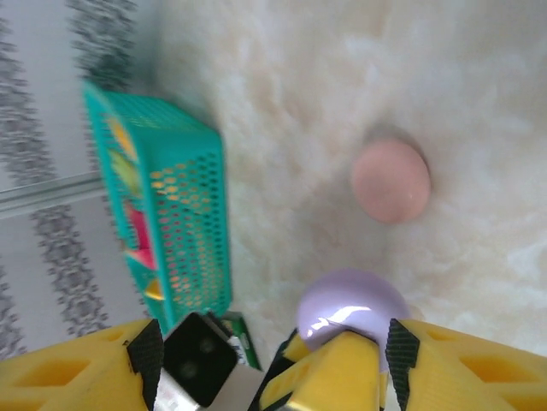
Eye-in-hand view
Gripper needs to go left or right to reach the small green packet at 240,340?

Looks like left.

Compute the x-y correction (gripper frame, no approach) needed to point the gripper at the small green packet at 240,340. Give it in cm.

It's 4.8 centimeters to the left and 31.3 centimeters down.

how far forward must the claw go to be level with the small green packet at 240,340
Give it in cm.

That'd be 29.0 centimeters.

